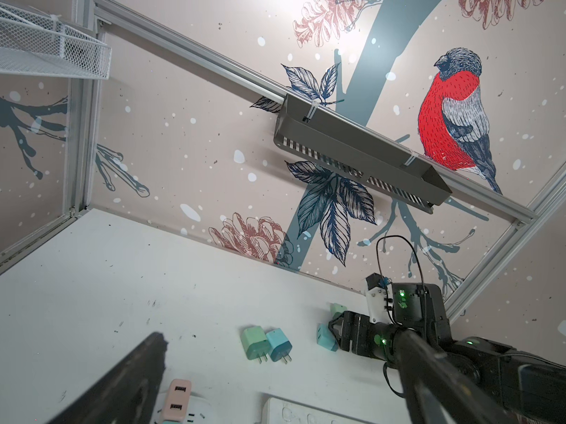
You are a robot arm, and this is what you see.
Quick one: depth of the surface at x=428, y=399?
[A] 163 mm
[B] 80 mm
[C] 39 mm
B
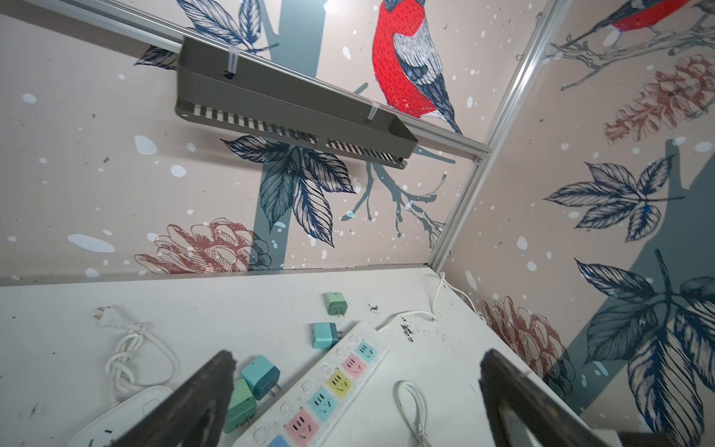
Quick one: depth of the surface at x=349, y=266?
[A] 1294 mm
[B] 793 mm
B
